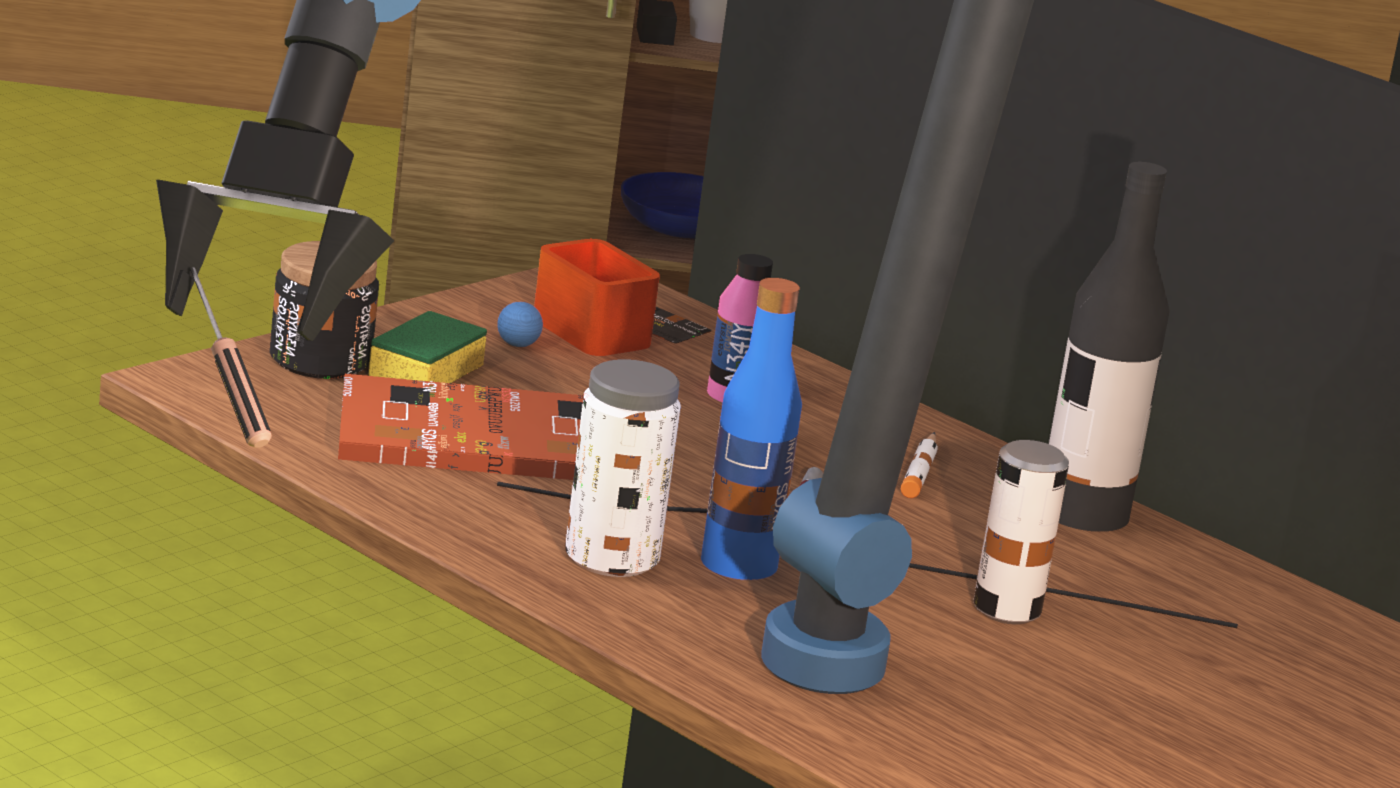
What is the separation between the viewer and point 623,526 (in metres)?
2.56

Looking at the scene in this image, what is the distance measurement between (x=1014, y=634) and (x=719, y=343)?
1.512ft

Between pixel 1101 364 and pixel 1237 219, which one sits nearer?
pixel 1101 364

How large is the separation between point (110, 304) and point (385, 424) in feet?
6.63

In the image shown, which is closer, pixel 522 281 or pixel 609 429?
pixel 609 429

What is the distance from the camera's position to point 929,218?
7.705ft

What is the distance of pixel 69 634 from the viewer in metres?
3.79

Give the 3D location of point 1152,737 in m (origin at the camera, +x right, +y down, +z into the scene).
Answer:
(0.326, 0.247, 2.450)

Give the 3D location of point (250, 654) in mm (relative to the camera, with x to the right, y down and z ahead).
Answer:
(-502, 291, 3799)

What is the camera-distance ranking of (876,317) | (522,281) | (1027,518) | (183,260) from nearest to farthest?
(183,260) → (876,317) → (1027,518) → (522,281)

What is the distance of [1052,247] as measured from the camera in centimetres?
304.4

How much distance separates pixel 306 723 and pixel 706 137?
1.19 m

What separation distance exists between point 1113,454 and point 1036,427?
13.91 inches

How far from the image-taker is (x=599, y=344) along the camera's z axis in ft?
9.78

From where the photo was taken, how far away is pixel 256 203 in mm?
2091

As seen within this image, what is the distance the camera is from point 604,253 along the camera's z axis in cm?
305.4

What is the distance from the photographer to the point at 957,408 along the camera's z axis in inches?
124.37

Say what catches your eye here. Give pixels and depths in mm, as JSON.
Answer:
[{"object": "ball", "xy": [520, 324], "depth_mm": 2958}, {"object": "book", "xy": [459, 427], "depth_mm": 2766}]
